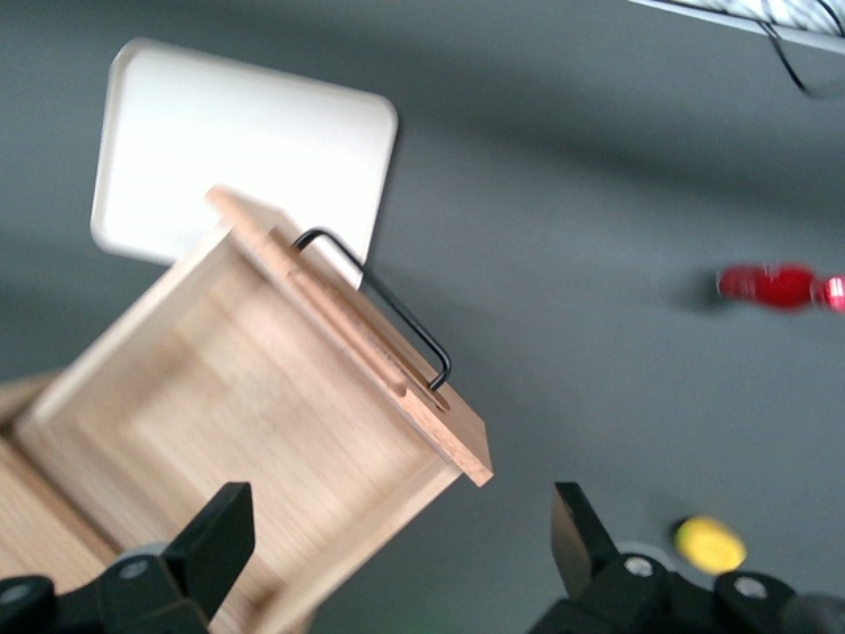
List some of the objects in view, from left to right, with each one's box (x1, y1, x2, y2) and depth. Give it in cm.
- wooden drawer box: [15, 189, 492, 634], 48.7 cm
- white rectangular tray: [91, 40, 397, 264], 67.2 cm
- yellow round lid: [675, 515, 747, 575], 65.3 cm
- red bottle: [717, 263, 845, 312], 51.8 cm

